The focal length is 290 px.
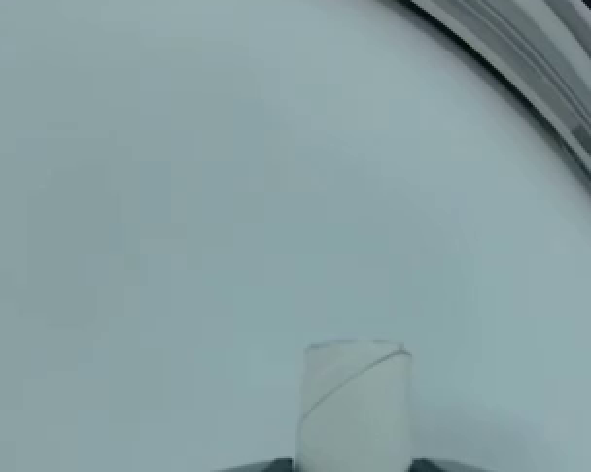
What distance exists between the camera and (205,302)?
240 mm

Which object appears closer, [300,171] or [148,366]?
[148,366]

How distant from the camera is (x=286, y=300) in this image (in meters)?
0.259

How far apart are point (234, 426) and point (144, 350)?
0.088 metres

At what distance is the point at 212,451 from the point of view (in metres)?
0.176

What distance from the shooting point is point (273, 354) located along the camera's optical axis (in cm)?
22.7

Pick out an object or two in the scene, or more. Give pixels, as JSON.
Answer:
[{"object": "cardboard tube", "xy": [352, 438]}]

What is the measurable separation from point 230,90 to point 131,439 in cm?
40.2

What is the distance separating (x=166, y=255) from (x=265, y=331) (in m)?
0.107

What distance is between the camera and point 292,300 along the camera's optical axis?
261 mm

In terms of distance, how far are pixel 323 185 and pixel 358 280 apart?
0.123 m

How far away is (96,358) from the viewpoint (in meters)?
0.192

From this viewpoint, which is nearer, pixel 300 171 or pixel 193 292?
pixel 193 292

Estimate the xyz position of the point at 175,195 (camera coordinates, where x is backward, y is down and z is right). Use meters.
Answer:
(-0.288, -0.041, -0.114)

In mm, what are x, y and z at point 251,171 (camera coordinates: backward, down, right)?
(-330, -69, -47)

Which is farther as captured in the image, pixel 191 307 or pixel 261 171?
pixel 261 171

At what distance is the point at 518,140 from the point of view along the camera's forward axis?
0.831m

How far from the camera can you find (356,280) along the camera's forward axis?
29.4cm
